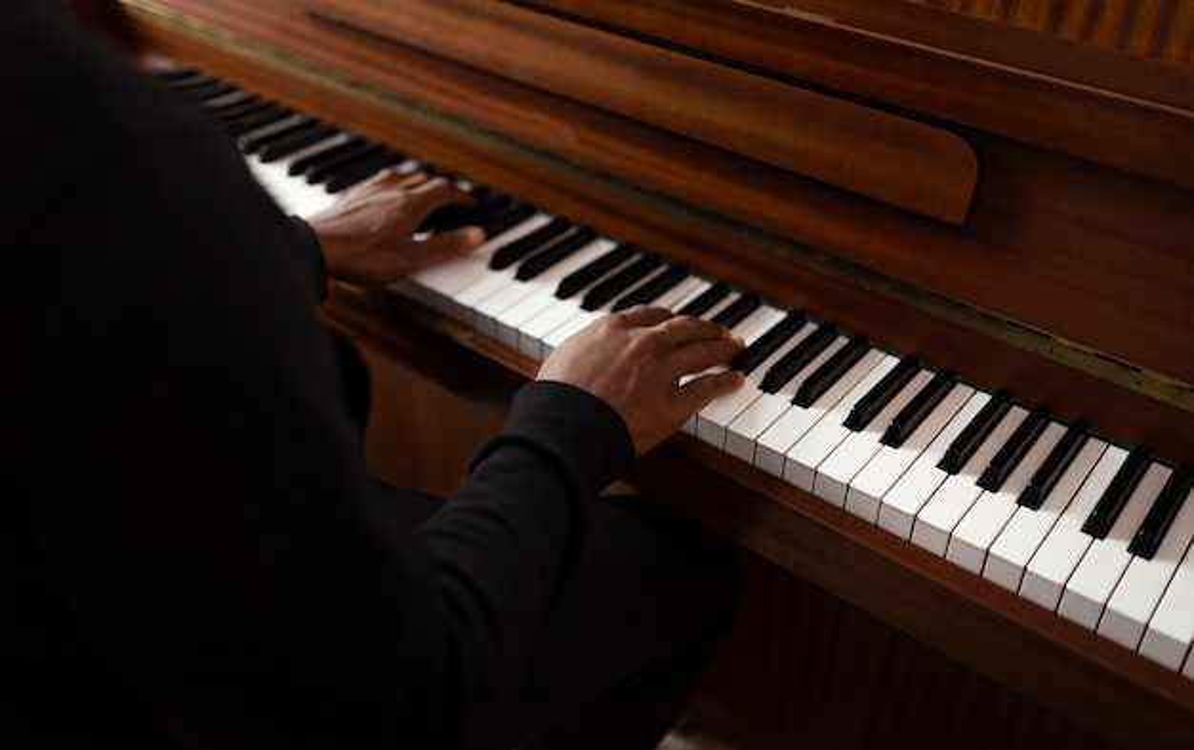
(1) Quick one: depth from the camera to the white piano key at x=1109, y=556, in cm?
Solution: roughly 88.8 cm
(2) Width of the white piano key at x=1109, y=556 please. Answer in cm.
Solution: roughly 2.2 cm
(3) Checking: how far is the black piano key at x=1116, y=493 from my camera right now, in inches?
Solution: roughly 36.3 in
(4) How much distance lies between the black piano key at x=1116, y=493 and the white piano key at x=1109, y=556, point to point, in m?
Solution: roughly 0.048 m
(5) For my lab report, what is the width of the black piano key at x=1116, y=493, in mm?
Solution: roughly 13 mm
